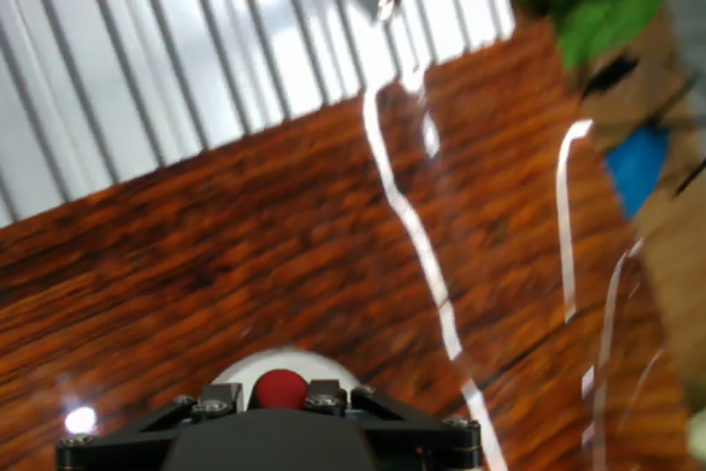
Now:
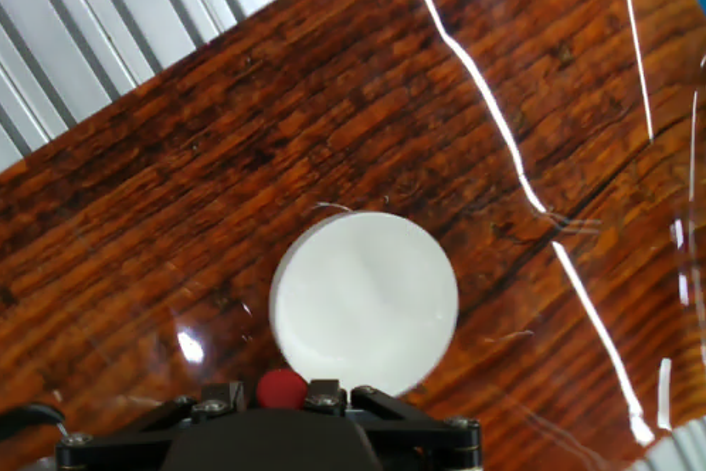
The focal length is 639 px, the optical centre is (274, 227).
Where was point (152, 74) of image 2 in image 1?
[108, 185]
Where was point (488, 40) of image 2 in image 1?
[431, 207]
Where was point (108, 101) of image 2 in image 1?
[58, 203]
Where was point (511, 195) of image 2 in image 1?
[435, 352]
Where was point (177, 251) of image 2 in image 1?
[100, 362]
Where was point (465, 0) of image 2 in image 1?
[415, 168]
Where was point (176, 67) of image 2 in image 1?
[133, 182]
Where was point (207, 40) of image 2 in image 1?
[169, 162]
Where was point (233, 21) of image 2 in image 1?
[197, 150]
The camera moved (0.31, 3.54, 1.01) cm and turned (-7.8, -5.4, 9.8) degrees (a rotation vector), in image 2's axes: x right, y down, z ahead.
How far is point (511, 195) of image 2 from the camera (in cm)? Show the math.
Match in image 1: (435, 352)
Lens distortion: small
Corrected for the turn = (435, 352) rotated by (7.8, 5.4, -9.8) degrees = (510, 232)
Parallax in y = 232 - 195 = 37 px
Pixels from centre = 232 - 227 = 5 px
Depth = (focal length * move down - pixels from centre * move ahead) / parallax = (639 * 3.54 - 5 * 1.01) / 37 = (2262.06 - 5.05) / 37 = 2257.01 / 37 = 61.0 cm
